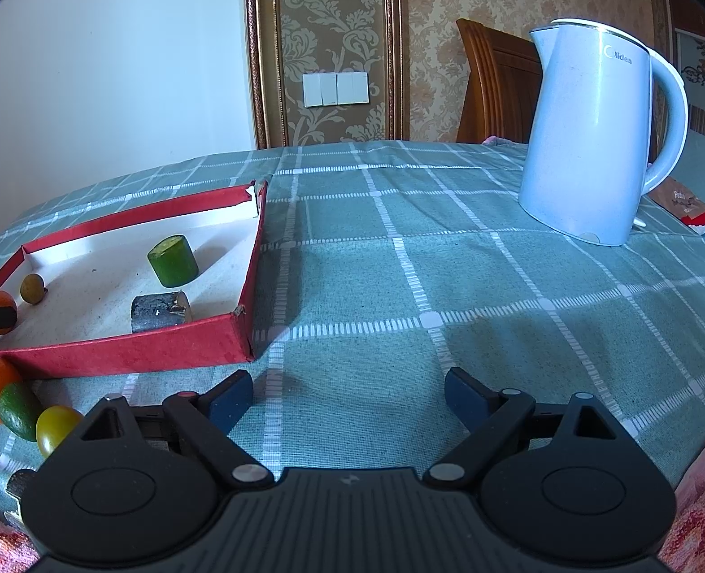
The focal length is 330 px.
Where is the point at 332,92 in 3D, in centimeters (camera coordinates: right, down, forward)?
(-4.9, -49.1, 74.8)

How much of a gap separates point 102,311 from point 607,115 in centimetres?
46.7

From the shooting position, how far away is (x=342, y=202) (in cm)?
34.2

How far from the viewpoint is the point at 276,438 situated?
135mm

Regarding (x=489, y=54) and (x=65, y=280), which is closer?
(x=65, y=280)

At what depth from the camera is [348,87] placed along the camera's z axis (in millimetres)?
754

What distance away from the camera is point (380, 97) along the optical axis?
79.9 centimetres

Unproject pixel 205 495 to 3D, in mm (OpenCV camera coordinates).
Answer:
(-26, 36, 46)

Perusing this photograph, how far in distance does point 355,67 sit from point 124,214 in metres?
0.708

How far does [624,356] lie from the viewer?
0.159 meters

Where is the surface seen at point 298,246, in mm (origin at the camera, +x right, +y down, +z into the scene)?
(-43, -33, 269)

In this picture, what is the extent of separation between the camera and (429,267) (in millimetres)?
242

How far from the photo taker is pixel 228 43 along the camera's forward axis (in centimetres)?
64.5

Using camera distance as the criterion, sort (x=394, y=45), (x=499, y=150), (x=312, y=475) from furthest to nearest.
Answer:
(x=394, y=45)
(x=499, y=150)
(x=312, y=475)

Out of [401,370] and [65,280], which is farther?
[65,280]

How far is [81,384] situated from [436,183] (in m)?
0.408

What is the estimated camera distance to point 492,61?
2.593ft

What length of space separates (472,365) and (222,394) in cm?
12.5

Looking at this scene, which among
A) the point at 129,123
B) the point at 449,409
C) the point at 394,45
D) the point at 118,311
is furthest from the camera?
the point at 394,45

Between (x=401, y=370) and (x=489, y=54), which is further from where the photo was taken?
(x=489, y=54)

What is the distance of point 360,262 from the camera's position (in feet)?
0.812

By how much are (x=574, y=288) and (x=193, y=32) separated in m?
0.935

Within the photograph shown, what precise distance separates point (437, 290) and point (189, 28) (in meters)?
0.880
